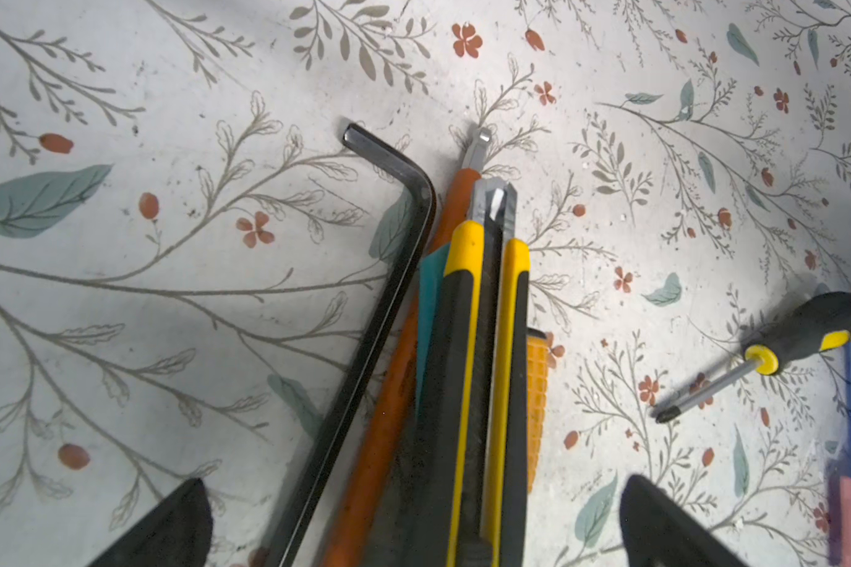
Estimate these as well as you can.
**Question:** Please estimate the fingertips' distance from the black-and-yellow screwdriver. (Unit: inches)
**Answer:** roughly 10.2 inches

